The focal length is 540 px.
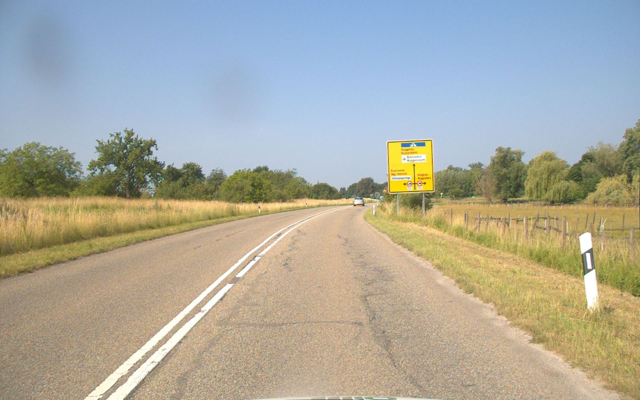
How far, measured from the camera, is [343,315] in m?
6.93

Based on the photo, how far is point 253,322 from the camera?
661cm

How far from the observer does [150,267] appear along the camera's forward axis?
1154 centimetres

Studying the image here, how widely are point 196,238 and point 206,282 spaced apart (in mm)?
10240

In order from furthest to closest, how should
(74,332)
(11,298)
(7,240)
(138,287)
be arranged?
(7,240) → (138,287) → (11,298) → (74,332)

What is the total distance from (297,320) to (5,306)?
4.10 metres

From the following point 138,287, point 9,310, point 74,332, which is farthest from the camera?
point 138,287

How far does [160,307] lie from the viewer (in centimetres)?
740

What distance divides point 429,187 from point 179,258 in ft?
84.4

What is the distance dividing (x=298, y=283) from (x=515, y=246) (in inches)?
455

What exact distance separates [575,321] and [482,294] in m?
2.06

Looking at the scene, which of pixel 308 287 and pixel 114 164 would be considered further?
pixel 114 164

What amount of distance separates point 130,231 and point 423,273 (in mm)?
15119

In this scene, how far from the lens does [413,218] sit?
3437 centimetres

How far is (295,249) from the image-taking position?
1548 cm

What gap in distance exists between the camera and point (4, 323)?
255 inches

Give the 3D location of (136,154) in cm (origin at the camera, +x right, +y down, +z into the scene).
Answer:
(-2309, -488, 6571)

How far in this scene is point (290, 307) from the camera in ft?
24.5

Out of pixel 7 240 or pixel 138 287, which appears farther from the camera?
pixel 7 240

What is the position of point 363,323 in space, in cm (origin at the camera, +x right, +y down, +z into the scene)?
(46, 146, 649)

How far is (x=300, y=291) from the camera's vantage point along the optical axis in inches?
343

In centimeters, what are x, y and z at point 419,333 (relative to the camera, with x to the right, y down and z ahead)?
(108, 149, 616)

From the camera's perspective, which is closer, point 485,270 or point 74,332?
point 74,332
